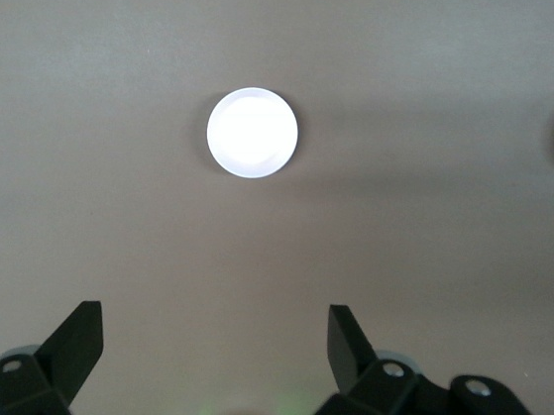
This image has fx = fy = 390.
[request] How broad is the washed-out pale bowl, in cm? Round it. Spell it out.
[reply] twelve centimetres
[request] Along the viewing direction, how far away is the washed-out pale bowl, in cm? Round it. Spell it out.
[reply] fifty-five centimetres
